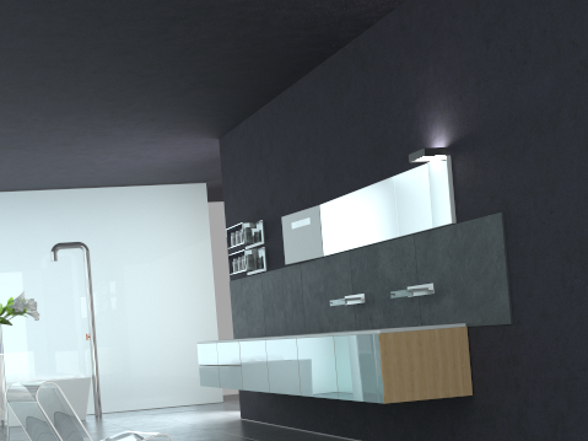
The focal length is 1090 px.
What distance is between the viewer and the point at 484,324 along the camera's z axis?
326 inches

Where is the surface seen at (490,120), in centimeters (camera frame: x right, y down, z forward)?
(140, -71, 817)

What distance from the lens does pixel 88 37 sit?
9425 millimetres

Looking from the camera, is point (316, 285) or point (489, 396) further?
point (316, 285)

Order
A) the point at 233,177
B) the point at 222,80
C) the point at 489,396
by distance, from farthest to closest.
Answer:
the point at 233,177 > the point at 222,80 > the point at 489,396

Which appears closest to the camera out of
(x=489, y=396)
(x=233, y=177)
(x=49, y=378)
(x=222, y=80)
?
(x=489, y=396)

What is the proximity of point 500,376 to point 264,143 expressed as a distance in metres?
5.64

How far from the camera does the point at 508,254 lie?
26.2 feet

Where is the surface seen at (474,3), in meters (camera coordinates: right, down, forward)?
(1.30, -1.58, 8.34)

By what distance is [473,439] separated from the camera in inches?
336

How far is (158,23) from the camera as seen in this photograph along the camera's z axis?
9.26 metres

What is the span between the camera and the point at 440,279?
8.93 m

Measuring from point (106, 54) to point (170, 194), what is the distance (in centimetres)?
855

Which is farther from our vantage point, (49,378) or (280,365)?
(49,378)

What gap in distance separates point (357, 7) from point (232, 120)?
4.48 metres

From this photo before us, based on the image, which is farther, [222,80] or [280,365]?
[222,80]

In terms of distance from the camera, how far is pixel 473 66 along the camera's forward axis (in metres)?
8.38

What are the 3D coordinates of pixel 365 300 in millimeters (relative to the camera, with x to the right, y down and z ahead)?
(665, 755, 10357)

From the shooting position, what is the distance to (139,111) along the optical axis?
1257 cm

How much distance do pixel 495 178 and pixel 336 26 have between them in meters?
2.54

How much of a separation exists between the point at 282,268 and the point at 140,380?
6.28 metres

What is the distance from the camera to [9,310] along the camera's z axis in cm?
1277

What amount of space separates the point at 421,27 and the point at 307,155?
2.85m
